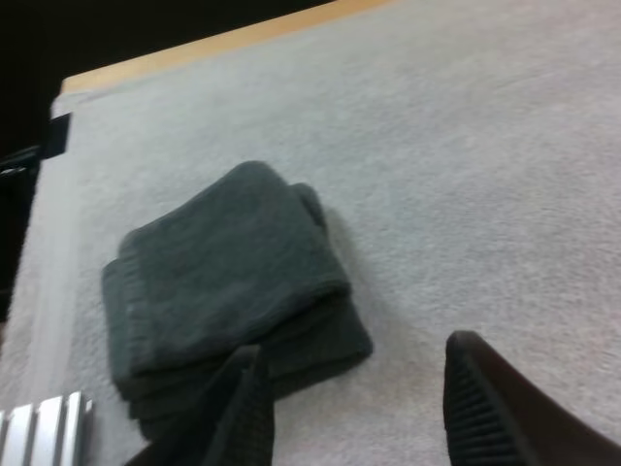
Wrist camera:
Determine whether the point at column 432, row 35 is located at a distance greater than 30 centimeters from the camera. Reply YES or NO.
YES
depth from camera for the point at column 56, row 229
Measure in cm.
47.1 centimeters
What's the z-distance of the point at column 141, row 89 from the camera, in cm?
61.3 centimeters
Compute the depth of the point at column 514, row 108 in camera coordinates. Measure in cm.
46.9 centimeters
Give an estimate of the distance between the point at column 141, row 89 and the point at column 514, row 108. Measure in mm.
372 millimeters
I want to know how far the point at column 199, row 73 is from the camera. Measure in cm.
61.6 centimeters
